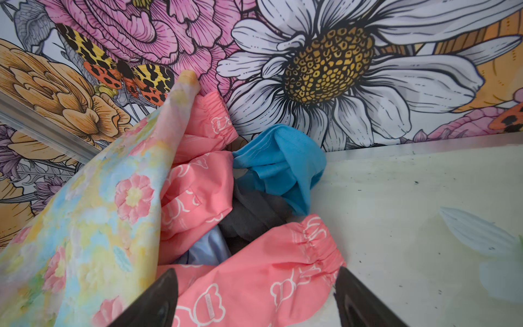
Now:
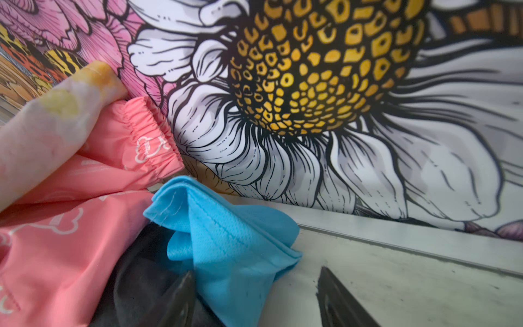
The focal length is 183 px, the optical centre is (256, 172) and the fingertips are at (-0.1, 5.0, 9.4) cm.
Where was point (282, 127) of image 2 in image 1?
[308, 99]
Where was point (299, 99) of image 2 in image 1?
[321, 82]
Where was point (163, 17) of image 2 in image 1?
[254, 46]
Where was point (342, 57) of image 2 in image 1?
[343, 62]
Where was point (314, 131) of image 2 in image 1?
[326, 99]
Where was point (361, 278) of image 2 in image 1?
[356, 174]
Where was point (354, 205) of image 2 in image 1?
[345, 143]
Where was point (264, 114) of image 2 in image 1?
[299, 93]
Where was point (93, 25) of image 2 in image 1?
[198, 50]
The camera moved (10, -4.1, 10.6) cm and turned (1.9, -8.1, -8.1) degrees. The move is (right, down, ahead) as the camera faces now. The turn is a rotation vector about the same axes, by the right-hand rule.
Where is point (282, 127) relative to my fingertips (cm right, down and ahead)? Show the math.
Match in image 1: (308, 99)
Lens distortion: small
Corrected for the turn = (308, 99) rotated by (-1.9, 8.1, 8.1) degrees = (346, 112)
Shift in x = 346 - 282 = 64 px
Pixels from centre = 346 - 256 = 90 px
Depth = (focal length · move right - pixels from centre · move ahead) / shift = (183 · 10 - 90 · 10.6) / 64 = (1830 - 954) / 64 = 876 / 64 = 13.7 cm
Right of the camera ≈ 1.9 cm
Down from the camera ≈ -3.2 cm
Offset = (right, down, depth) - fingertips = (1.9, -3.2, 13.7) - (-0.1, 5.0, 9.4) = (2.0, -8.2, 4.3) cm
Between the fingers? no
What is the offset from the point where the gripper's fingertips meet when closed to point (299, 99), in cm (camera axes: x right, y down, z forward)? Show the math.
Match in image 1: (321, 82)
Lens distortion: small
Corrected for the turn = (321, 82) rotated by (-1.9, 8.1, 8.1) degrees = (363, 96)
Shift in x = 363 - 299 = 64 px
Pixels from centre = 363 - 256 = 107 px
Depth = (focal length · move right - pixels from centre · move ahead) / shift = (183 · 10 - 107 · 10.6) / 64 = (1830 - 1134.2) / 64 = 695.8 / 64 = 10.9 cm
Right of the camera ≈ 2.6 cm
Down from the camera ≈ -4.1 cm
Offset = (right, down, depth) - fingertips = (2.6, -4.1, 10.9) - (-0.1, 5.0, 9.4) = (2.7, -9.1, 1.5) cm
Between the fingers? no
